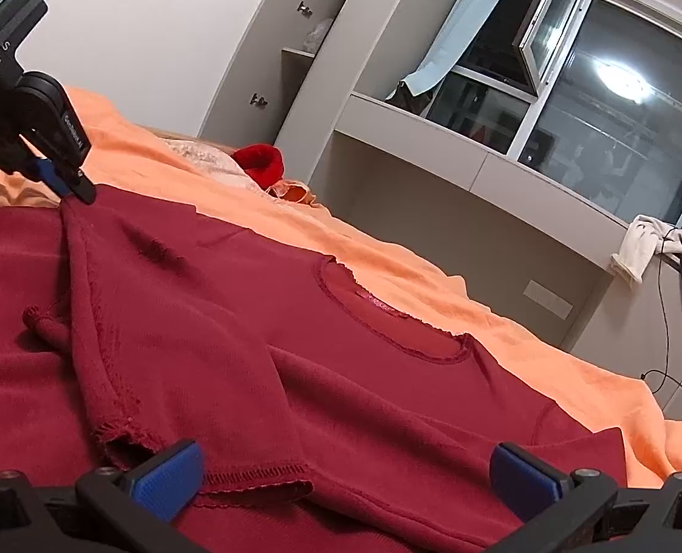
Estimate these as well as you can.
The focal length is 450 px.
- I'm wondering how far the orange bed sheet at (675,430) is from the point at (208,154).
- 113cm
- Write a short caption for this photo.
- A dark red garment lies spread on a bed while a robot gripper works nearby in a bedroom.
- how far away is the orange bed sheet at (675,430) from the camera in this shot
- 45cm
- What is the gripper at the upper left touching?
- The dark red garment's fabric.
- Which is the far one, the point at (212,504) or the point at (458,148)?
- the point at (458,148)
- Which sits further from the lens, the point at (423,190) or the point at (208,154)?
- the point at (423,190)
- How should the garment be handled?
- Pinch the fabric gently and avoid snagging it.
